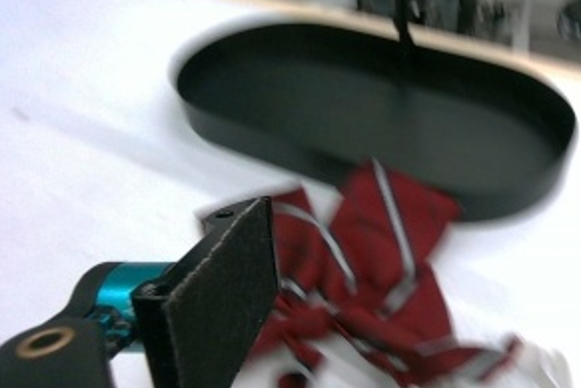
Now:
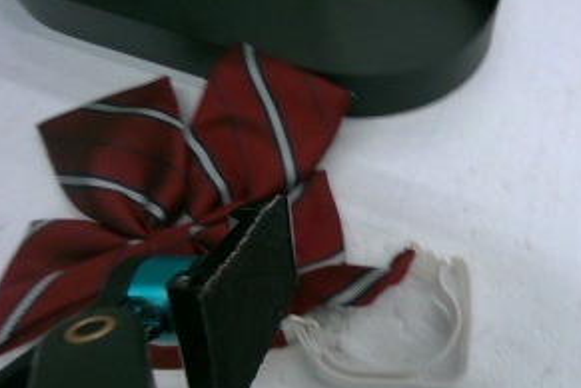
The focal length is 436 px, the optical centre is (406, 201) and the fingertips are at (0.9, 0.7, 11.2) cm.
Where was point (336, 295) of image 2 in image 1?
[451, 369]
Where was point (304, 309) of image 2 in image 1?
[424, 380]
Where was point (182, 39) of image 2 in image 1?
[315, 153]
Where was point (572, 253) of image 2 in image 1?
out of view
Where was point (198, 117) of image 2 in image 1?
[333, 216]
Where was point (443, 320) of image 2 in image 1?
out of view
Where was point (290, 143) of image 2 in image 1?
[409, 242]
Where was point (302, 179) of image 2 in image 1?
[417, 273]
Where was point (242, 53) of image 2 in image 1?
[372, 166]
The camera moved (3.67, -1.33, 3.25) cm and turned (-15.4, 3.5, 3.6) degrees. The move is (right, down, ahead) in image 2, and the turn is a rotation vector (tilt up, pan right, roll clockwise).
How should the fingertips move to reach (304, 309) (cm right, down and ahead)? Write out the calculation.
Match in image 1: (424, 380)
Lens distortion: small
Without the rotation = (424, 380) rotated by (15.4, -3.5, -3.6) degrees = (404, 253)
Shift in x = 404 - 304 = 100 px
Pixels from centre = 404 - 406 = -2 px
Depth = (focal length * move right - pixels from centre * move ahead) / shift = (436 * 3.67 - (-2) * 3.25) / 100 = (1600.12 - (-6.5)) / 100 = 1606.62 / 100 = 16.1 cm
Right of the camera = (x - centre x) * depth / focal length = (304 - 406) * 16.1 / 436 = -3.8 cm
Down from the camera = (y - centre y) * depth / focal length = (309 - 201) * 16.1 / 436 = 4.0 cm
From the fingertips = (right, down, depth) - fingertips = (-3.8, 4.0, 16.1) - (0.9, 0.7, 11.2) = (-4.7, 3.3, 4.9) cm
Would the fingertips close on that exact spot? no
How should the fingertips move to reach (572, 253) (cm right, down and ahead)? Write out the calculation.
Match in image 1: out of view, so can't triangulate
Estimated depth ≈ 18.4 cm
Right of the camera = (x - centre x) * depth / focal length = (572 - 406) * 18.4 / 436 = 7.0 cm
Down from the camera = (y - centre y) * depth / focal length = (253 - 201) * 18.4 / 436 = 2.2 cm
From the fingertips = (right, down, depth) - fingertips = (7.0, 2.2, 18.4) - (0.9, 0.7, 11.2) = (6.1, 1.5, 7.2) cm
Would the fingertips close on that exact spot? no
